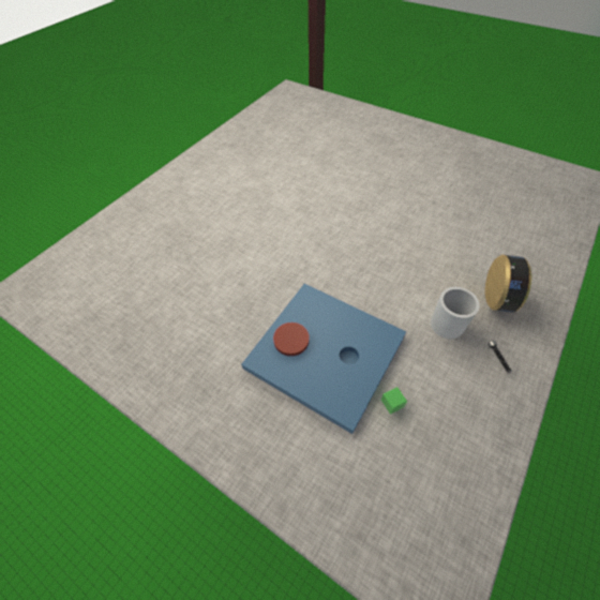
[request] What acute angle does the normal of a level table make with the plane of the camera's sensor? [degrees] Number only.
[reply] 54
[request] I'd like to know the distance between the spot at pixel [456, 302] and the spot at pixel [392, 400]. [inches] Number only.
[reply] 7.4
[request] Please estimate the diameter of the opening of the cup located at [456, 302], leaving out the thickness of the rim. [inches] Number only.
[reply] 1.8
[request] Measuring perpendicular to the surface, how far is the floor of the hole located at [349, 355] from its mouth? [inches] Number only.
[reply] 0.5
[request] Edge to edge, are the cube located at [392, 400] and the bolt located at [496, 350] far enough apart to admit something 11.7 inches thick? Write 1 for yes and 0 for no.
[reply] 0
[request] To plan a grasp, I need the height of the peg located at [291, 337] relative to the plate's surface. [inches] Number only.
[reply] 0.4
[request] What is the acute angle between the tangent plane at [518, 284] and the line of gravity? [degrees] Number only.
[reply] 49
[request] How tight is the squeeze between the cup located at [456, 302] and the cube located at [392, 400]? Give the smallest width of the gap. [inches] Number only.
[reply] 4.7
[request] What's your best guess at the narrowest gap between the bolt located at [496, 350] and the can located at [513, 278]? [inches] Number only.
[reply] 1.9
